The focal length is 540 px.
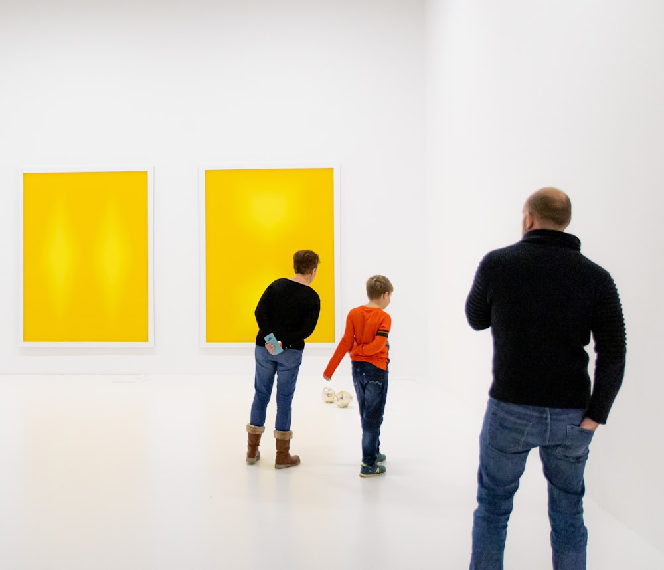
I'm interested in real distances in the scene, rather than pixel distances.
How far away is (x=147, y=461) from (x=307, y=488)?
109 cm

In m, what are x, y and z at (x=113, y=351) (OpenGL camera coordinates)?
(-2.55, -0.78, -6.35)

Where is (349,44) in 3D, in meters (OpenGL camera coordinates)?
(0.21, 2.82, -6.35)

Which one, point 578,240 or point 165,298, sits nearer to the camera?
point 578,240

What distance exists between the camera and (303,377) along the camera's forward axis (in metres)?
6.12

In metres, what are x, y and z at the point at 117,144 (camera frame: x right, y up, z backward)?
(-2.54, 1.66, -6.42)

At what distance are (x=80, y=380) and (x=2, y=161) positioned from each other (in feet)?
9.28

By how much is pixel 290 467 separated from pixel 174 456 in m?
0.77

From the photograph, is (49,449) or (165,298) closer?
(49,449)

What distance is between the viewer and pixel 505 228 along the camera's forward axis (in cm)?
388

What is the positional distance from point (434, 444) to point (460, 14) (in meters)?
3.82

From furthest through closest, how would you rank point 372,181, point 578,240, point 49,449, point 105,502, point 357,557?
point 372,181
point 49,449
point 105,502
point 357,557
point 578,240

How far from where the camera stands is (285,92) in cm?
636

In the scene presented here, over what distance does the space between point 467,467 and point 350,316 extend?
119 cm

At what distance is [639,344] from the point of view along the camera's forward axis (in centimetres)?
233

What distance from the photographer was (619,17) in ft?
8.03

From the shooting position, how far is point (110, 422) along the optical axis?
13.9 ft

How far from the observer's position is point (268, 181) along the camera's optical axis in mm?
6270

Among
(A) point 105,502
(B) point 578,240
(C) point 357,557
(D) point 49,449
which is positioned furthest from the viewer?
(D) point 49,449

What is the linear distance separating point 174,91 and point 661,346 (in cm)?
587

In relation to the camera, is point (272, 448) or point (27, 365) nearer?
point (272, 448)

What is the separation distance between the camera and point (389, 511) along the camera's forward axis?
2559mm

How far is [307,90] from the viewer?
6355mm
